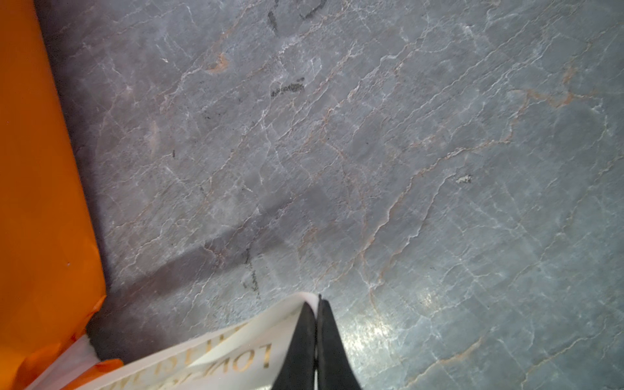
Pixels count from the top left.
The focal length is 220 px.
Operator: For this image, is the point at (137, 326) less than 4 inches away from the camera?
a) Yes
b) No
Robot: b
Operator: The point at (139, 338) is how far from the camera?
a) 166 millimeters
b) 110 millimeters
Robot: a
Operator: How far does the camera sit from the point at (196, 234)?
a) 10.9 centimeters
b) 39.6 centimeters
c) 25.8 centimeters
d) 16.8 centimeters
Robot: d
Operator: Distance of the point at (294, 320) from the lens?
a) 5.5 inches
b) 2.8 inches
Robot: a
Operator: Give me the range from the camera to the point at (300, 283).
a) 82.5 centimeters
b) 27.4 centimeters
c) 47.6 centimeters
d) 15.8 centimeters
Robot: d
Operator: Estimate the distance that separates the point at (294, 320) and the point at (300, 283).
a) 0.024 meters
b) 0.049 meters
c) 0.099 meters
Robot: a
